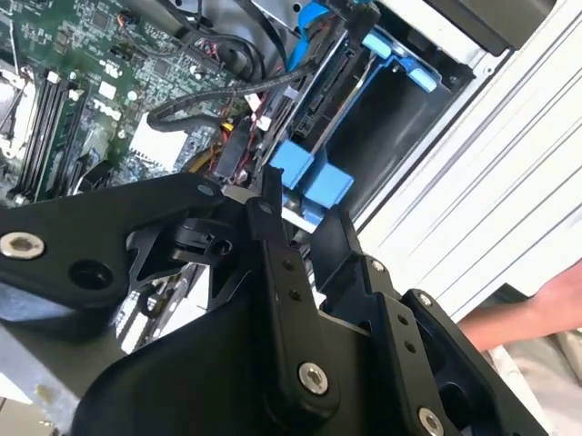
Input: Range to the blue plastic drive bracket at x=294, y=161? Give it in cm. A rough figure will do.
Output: 22
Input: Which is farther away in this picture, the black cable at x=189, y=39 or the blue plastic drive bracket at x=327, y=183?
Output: black cable
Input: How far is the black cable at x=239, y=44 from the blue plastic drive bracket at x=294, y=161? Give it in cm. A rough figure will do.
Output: 15
